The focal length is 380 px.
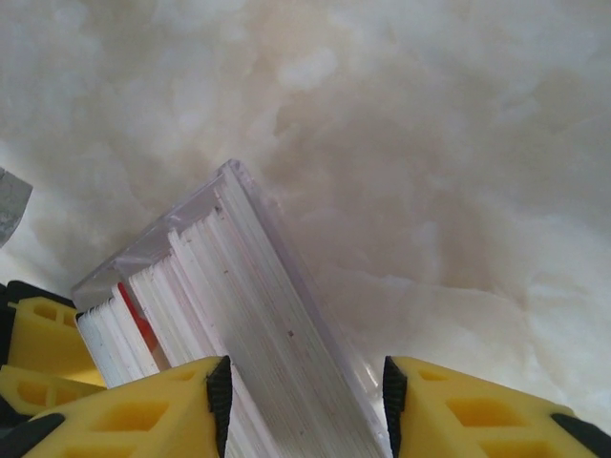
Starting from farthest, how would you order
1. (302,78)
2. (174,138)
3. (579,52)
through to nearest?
1. (174,138)
2. (302,78)
3. (579,52)

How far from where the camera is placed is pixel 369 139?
0.506 feet

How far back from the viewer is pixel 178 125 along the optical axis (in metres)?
0.181

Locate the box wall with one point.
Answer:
[153, 253]

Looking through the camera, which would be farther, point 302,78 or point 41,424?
point 302,78

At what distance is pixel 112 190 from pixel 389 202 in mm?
142

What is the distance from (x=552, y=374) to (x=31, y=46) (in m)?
0.296

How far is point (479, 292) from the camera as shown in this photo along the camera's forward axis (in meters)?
0.147

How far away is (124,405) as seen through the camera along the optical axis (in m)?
0.069

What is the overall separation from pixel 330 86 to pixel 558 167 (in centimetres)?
9.2

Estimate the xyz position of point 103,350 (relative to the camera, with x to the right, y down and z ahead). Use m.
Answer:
(-0.072, 0.042, 0.132)

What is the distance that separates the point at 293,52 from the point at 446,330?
0.133 metres

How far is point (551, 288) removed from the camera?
14.0cm

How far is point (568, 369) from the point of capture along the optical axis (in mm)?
141

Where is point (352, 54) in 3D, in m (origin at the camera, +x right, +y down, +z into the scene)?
(0.019, -0.073, 0.153)

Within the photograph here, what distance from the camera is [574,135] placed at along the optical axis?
13.3cm

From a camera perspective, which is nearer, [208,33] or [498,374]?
[498,374]

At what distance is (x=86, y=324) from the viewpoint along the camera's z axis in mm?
133
